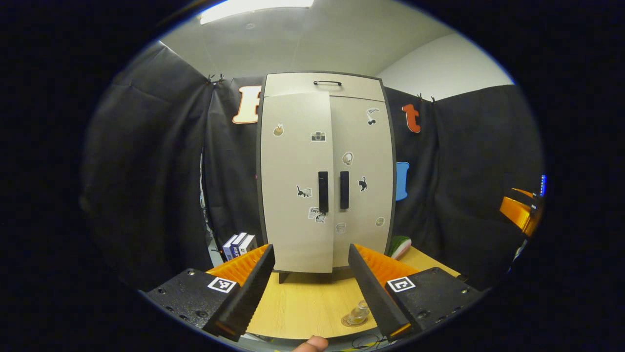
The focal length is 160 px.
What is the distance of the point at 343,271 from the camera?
659mm

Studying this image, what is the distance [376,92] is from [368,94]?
49 mm

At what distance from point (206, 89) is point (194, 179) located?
2.220 ft

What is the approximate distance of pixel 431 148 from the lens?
89.1cm

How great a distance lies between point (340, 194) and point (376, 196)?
0.14 metres

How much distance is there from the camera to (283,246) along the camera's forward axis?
49.2 cm

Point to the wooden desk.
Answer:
[302,305]

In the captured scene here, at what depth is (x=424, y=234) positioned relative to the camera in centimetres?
87.9

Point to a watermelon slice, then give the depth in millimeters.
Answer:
[400, 246], 661 millimeters

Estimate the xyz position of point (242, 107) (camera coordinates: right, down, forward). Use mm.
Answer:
(-429, -500, 810)

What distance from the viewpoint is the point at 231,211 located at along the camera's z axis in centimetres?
84.4

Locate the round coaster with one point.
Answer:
[352, 321]

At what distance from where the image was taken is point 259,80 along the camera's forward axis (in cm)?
80.9

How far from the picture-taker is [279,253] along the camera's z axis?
497mm

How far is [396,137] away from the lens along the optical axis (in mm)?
882

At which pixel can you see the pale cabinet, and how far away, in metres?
[326,174], 0.453 metres

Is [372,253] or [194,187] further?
[194,187]

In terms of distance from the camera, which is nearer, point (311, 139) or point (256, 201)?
point (311, 139)

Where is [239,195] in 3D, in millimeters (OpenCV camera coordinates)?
(-427, 118, 851)

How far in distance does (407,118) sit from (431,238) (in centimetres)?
102.4

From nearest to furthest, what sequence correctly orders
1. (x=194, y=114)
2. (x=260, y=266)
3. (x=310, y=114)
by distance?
1. (x=260, y=266)
2. (x=310, y=114)
3. (x=194, y=114)
